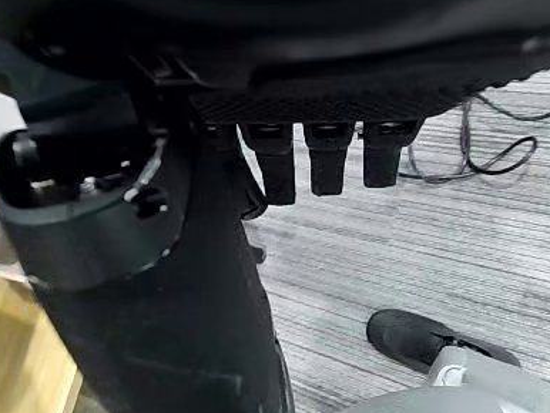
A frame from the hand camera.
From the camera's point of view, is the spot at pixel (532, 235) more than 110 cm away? No
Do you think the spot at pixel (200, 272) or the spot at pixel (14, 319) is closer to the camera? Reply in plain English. The spot at pixel (200, 272), I think.
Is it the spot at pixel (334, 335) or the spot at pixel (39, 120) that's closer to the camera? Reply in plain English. The closer one is the spot at pixel (39, 120).
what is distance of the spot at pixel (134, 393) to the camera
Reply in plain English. The camera is 7.2 cm from the spot at pixel (134, 393).
